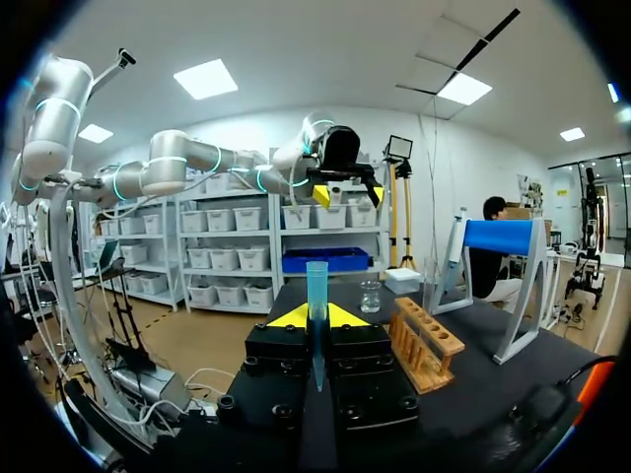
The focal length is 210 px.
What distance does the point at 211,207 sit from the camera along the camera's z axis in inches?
94.98

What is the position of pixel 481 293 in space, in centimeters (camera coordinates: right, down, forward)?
(132.6, 51.7, 126.2)

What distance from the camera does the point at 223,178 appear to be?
204.3 centimetres

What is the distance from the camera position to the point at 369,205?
78.00 inches

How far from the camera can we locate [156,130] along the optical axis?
7.622 feet

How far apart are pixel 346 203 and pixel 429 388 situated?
74.86 inches

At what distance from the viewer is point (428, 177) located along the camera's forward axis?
2549 mm

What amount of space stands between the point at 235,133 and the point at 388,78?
211.7 centimetres

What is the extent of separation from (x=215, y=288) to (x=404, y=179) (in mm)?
2472

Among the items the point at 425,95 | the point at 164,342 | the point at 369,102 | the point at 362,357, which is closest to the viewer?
the point at 362,357

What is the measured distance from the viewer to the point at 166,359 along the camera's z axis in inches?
43.04

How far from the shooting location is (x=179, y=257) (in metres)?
2.034

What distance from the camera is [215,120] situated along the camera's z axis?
2.497m

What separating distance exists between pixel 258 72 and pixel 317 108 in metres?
1.060

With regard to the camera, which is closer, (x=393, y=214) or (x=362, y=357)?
(x=362, y=357)

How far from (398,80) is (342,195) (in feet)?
5.119

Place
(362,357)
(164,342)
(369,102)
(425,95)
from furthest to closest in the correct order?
(369,102) → (425,95) → (164,342) → (362,357)

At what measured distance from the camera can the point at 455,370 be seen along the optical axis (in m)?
0.252

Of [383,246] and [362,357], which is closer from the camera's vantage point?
[362,357]

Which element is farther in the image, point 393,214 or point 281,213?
point 281,213

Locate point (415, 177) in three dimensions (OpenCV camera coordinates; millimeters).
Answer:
(1299, -707, 2549)

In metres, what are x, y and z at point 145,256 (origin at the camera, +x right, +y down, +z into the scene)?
(-2.618, 0.401, 2.300)

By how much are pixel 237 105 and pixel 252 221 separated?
1661mm
